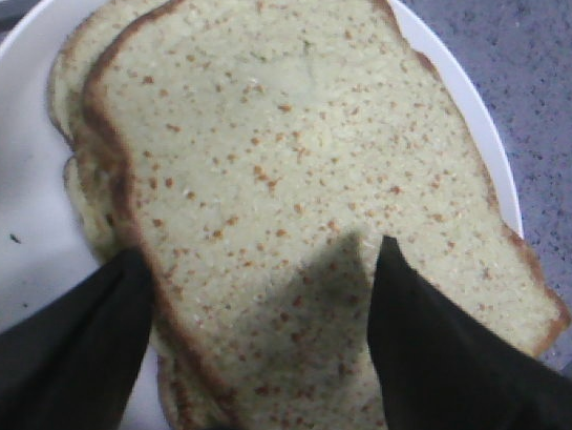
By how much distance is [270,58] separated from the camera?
134 mm

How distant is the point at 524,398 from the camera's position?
0.070m

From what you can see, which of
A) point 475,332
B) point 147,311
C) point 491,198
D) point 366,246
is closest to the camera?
point 475,332

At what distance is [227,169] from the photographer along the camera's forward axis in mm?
125

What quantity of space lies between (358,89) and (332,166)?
2.5 cm

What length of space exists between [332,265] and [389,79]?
5.9 cm

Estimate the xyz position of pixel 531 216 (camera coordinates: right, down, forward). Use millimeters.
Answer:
(105, 0, 226)

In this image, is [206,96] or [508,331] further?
[508,331]

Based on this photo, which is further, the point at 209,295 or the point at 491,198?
the point at 491,198

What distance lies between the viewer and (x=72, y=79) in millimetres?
125

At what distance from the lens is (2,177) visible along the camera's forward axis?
126 millimetres

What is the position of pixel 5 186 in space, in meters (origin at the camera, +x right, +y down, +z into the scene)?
(-0.070, -0.007, 0.127)

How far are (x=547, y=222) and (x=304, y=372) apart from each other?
0.503ft

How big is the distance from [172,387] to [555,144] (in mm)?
202

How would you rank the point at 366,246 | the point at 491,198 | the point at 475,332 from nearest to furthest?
the point at 475,332 < the point at 366,246 < the point at 491,198

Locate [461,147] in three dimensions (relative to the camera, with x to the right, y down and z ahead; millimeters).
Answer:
(54, -21, 159)

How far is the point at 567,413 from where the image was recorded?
0.067m

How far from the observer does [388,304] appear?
114mm

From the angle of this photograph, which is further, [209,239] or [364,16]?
[364,16]

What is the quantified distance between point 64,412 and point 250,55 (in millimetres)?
91

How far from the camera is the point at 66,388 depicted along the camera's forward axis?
8.1 centimetres

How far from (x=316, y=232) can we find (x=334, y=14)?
64 millimetres

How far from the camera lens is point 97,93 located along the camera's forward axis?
0.114 metres
